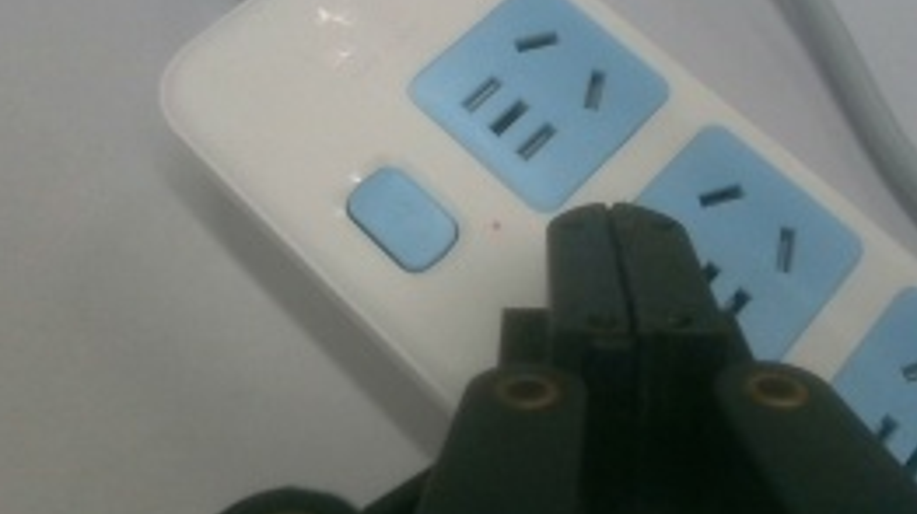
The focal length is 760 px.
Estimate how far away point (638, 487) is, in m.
0.079
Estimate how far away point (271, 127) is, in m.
0.126
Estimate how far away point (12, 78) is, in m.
0.155
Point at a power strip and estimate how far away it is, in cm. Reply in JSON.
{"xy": [421, 103], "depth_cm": 12.9}
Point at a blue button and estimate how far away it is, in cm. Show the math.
Location: (404, 222)
Endpoints: (364, 180), (441, 257)
Size in pixels = √((441 - 364)² + (257 - 180)²) = 109 px
Actual size ≈ 1.8 cm
Distance from the camera = focal length × actual size / size in pixels = 760 × 1.8 / 109 = 12.6 cm
